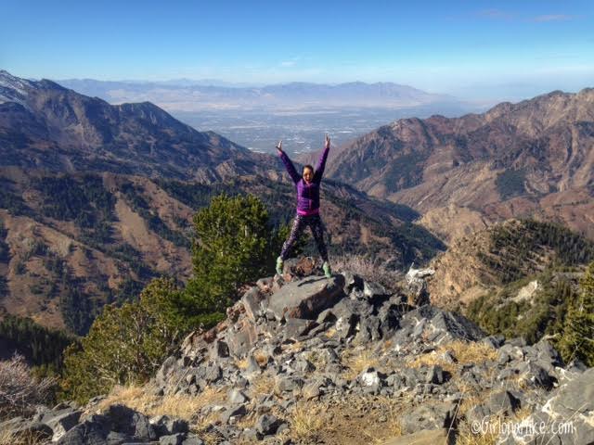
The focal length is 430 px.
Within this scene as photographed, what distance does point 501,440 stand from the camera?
5992mm

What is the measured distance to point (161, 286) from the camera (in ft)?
98.0

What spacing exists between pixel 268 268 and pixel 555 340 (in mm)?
23194

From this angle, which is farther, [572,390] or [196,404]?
[196,404]

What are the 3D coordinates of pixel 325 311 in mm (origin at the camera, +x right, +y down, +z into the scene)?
(1055, 3338, 15992)

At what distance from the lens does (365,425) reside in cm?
827

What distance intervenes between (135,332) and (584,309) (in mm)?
29987

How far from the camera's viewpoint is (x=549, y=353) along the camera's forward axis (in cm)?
1048

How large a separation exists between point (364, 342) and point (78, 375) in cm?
2646

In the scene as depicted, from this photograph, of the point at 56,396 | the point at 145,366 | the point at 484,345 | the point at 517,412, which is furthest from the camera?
the point at 56,396

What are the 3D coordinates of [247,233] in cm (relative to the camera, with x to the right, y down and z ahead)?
(-323, 69, 2792)

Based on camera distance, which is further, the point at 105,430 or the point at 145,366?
the point at 145,366

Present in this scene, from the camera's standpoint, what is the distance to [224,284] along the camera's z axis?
2700cm

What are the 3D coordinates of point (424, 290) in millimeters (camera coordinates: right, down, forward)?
(5693, 3043, 19141)

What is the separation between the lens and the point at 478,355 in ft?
36.4

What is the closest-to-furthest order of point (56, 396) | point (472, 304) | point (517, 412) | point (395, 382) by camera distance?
1. point (517, 412)
2. point (395, 382)
3. point (56, 396)
4. point (472, 304)

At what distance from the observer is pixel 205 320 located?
80.0 feet

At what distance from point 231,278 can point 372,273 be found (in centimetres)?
1146

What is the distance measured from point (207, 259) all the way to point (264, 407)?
2099cm

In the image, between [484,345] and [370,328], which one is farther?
[370,328]

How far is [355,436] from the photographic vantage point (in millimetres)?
7910

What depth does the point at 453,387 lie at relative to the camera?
369 inches

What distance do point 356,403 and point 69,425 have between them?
18.0ft
